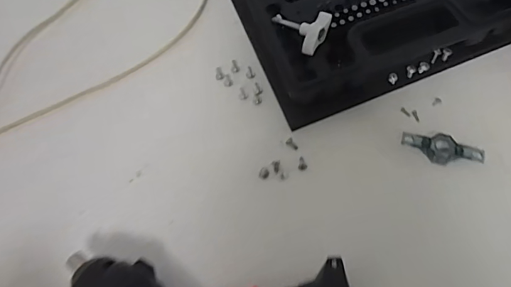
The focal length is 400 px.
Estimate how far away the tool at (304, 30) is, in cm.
32.1
